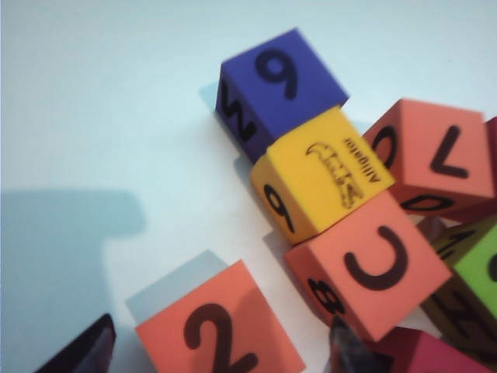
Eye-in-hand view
Which way, left or right, should the orange foam cube seen at (368, 270) be dragged across the image to reach the purple block seen at (275, 85)? left
Is the purple block seen at (275, 85) less wide than 2.9 cm? Return a boolean. false
Is the width of the orange foam cube seen at (368, 270) larger than 10 cm? Return a boolean. false
As seen in the frame, should the purple block seen at (275, 85) be carried up or down to reach the orange foam cube seen at (368, 270)? down
